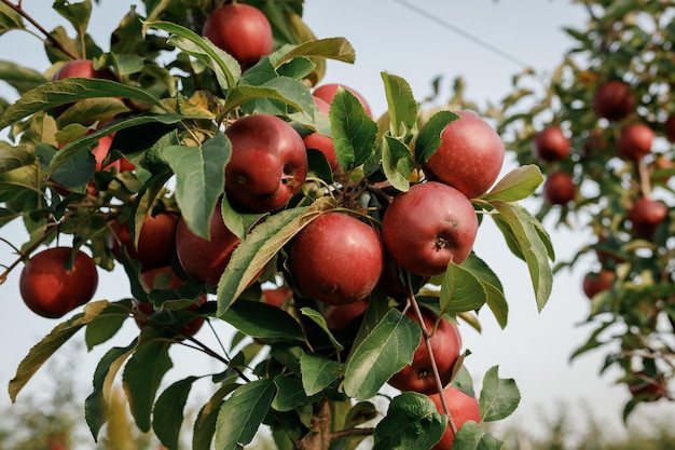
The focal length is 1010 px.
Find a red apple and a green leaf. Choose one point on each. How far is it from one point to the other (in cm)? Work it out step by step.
Red apple: pixel (429, 228), depth ≈ 79.0 cm
Green leaf: pixel (263, 248), depth ≈ 74.8 cm
Gap in the image plane ≈ 12.8 cm
Depth gap = 79.0 - 74.8 = 4.2 cm
Distance = sqrt(gap in the image plane^2 + depth gap^2) = sqrt(12.8^2 + 4.2^2) = 13.5 cm
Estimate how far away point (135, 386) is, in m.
0.953
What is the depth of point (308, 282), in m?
0.818
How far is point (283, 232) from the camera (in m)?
0.767
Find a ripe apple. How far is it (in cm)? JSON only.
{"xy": [264, 163], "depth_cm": 76.6}
